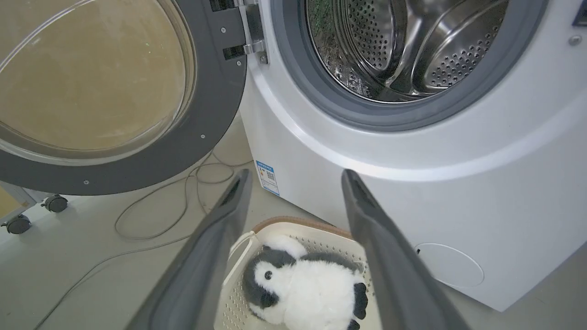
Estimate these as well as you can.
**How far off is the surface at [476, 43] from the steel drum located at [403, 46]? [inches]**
In the real scene, the steel drum located at [403, 46] and the surface at [476, 43] are separated by 6.5 in, point to point.

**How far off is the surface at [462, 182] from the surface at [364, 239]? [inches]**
In the real scene, the surface at [364, 239] and the surface at [462, 182] are separated by 11.9 in, point to point.

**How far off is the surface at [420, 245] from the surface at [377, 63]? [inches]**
In the real scene, the surface at [377, 63] and the surface at [420, 245] are separated by 20.3 in, point to point.

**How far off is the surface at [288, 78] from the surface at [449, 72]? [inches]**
In the real scene, the surface at [449, 72] and the surface at [288, 78] are separated by 17.2 in, point to point.

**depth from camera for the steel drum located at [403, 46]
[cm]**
Along the camera's viewing axis, the steel drum located at [403, 46] is 59.9 cm out.

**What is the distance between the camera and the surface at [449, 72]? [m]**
The z-distance from the camera to the surface at [449, 72] is 0.564 m.

